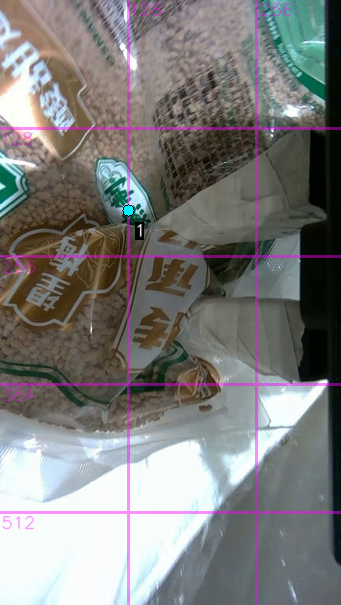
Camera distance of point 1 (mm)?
128
